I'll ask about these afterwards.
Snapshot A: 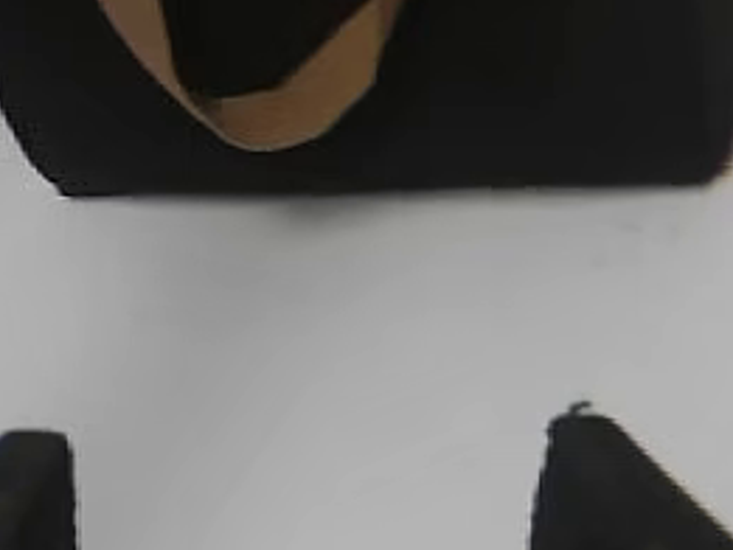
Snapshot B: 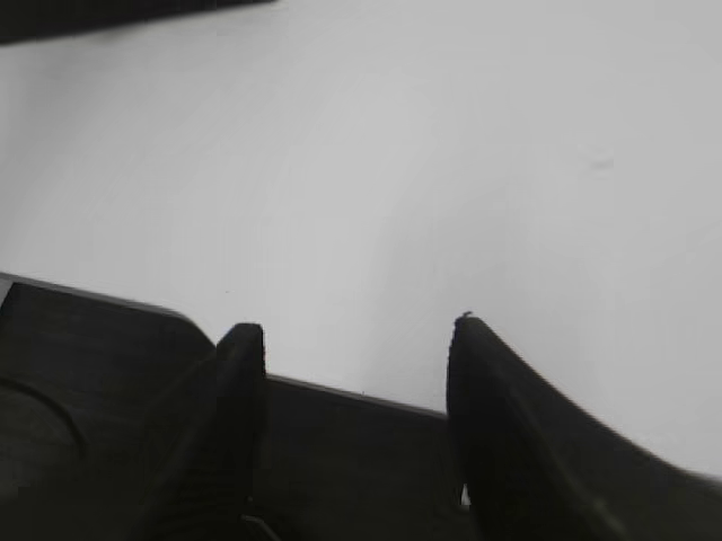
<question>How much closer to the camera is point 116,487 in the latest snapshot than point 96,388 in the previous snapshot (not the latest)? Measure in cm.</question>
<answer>40.9cm</answer>
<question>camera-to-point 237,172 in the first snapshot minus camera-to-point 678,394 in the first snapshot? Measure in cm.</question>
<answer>6.8cm</answer>
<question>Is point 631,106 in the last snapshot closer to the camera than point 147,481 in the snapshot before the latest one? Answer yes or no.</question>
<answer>yes</answer>
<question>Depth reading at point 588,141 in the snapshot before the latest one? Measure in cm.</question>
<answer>42.5cm</answer>
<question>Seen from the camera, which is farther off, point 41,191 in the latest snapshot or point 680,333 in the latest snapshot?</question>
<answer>point 41,191 in the latest snapshot</answer>
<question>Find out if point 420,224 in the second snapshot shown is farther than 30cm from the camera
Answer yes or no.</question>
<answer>yes</answer>
